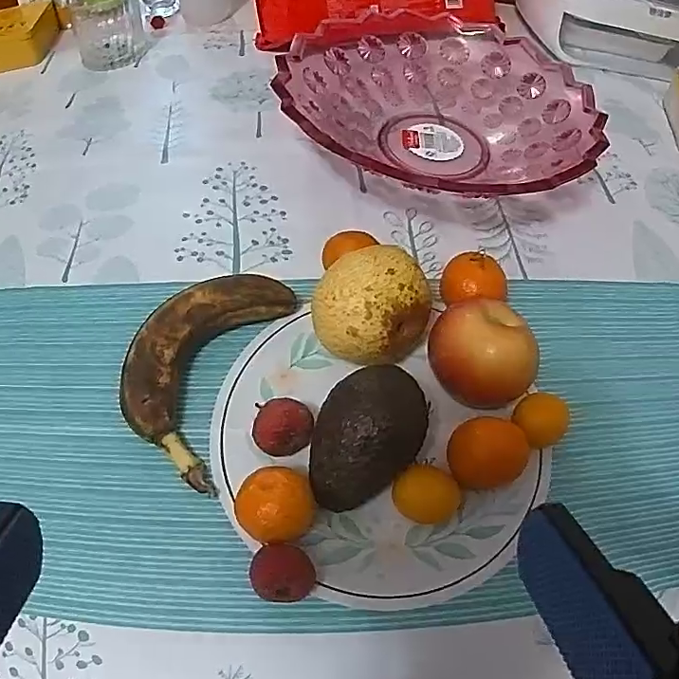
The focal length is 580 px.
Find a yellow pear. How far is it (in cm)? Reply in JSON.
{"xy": [371, 302], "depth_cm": 31.4}
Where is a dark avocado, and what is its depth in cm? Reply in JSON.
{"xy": [365, 438], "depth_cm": 28.9}
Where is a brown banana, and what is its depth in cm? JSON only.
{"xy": [173, 357], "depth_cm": 34.2}
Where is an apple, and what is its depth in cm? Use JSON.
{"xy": [481, 351], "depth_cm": 30.5}
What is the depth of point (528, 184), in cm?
35.2
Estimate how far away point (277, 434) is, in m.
0.313
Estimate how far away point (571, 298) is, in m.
0.384
